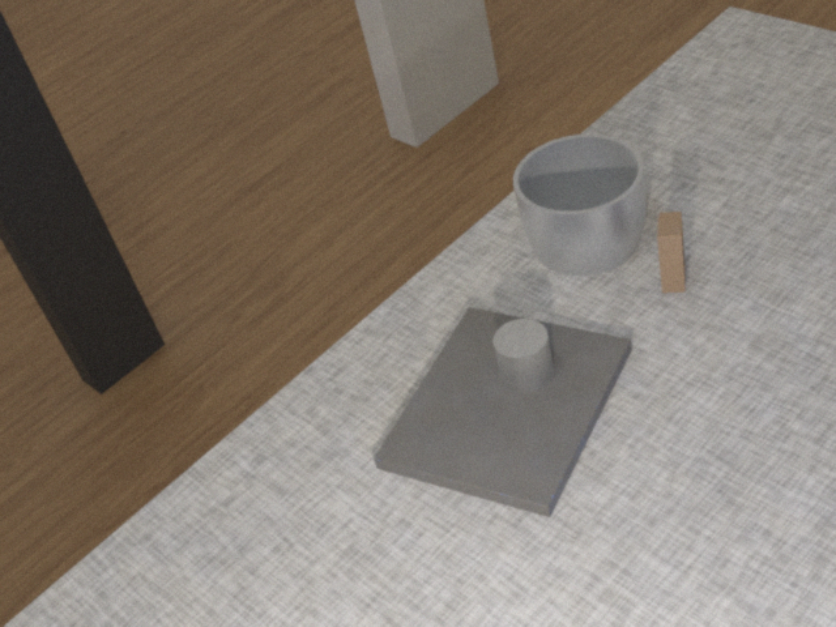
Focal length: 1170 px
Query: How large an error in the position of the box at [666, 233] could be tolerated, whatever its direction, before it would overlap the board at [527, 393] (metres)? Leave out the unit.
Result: 0.075
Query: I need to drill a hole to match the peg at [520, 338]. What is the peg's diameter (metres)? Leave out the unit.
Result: 0.046
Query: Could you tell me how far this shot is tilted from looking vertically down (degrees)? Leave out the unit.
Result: 48
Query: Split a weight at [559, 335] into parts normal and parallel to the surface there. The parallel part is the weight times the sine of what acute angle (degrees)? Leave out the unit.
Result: 0
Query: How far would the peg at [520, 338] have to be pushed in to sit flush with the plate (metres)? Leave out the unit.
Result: 0.043
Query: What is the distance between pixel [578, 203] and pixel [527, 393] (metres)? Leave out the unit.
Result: 0.265
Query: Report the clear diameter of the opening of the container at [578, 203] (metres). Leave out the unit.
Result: 0.112
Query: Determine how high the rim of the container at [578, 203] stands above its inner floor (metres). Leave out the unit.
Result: 0.079
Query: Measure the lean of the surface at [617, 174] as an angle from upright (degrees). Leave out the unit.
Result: 4
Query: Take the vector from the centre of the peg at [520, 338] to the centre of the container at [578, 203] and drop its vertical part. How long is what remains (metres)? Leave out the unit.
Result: 0.194
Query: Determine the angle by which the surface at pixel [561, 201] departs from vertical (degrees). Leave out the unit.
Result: 11
